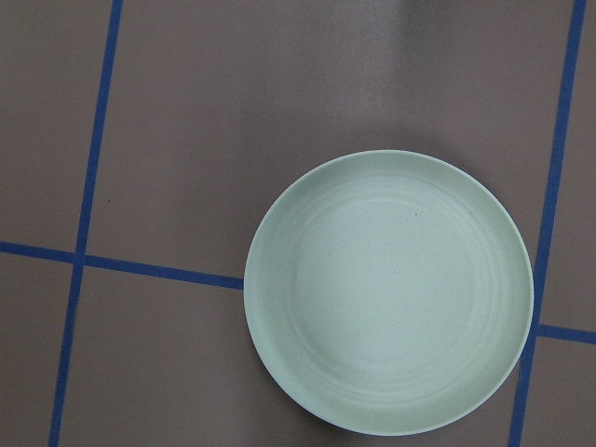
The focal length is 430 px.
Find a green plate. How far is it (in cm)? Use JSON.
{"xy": [387, 278], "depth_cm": 37.0}
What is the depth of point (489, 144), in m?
0.369
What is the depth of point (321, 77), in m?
0.382
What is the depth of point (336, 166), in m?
0.359
